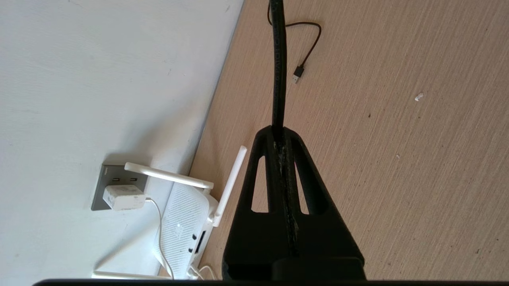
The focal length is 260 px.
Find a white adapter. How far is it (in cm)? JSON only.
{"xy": [123, 197], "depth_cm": 43.3}
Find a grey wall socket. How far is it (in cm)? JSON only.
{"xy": [100, 191], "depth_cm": 43.9}
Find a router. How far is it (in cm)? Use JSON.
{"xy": [183, 230], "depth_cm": 50.7}
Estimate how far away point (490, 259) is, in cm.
27.3
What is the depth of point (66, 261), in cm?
44.4
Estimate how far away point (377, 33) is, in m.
0.37
